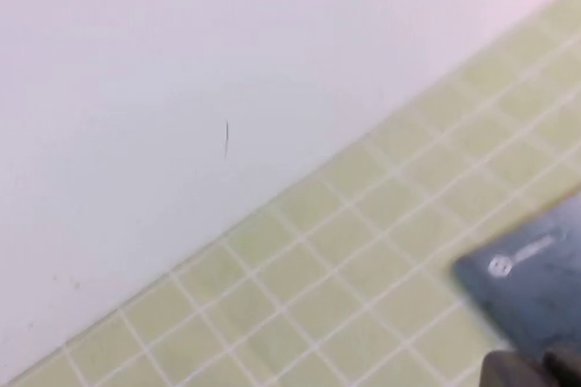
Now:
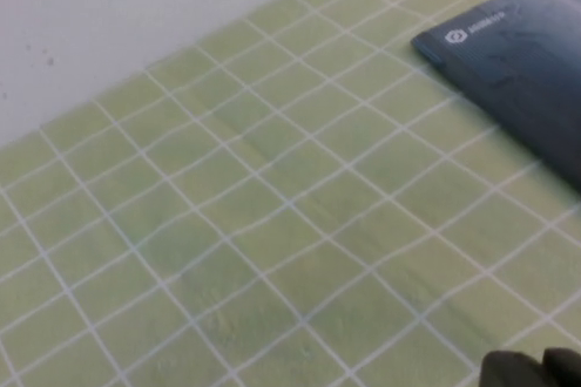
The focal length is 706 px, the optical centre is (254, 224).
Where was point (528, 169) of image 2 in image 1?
out of view
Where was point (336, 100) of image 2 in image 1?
[376, 337]
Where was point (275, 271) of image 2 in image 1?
out of view
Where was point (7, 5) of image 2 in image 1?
[35, 254]
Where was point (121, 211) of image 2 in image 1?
out of view
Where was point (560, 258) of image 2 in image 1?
out of view
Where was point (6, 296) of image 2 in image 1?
out of view
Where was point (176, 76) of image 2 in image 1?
[206, 288]
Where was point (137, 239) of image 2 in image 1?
out of view
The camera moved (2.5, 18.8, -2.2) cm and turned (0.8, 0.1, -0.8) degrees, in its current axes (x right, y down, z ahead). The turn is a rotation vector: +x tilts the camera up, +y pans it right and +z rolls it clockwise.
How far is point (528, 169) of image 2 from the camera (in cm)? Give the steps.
In image 1: out of view, so can't triangulate
Depth by eye: about 46.2 cm
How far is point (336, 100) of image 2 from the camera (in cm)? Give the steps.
In image 1: (376, 337)
Lens distortion: small
Without the rotation = (376, 337) rotated by (-0.8, -0.1, 0.8) degrees = (373, 349)
Shift in y = 349 - 100 = 249 px
Pixels from centre = 349 - 224 = 125 px
Depth = (focal length * move down - pixels from centre * move ahead) / shift = (706 * 18.8 - 125 * (-2.2)) / 249 = (13272.8 - (-275)) / 249 = 13547.8 / 249 = 54.4 cm
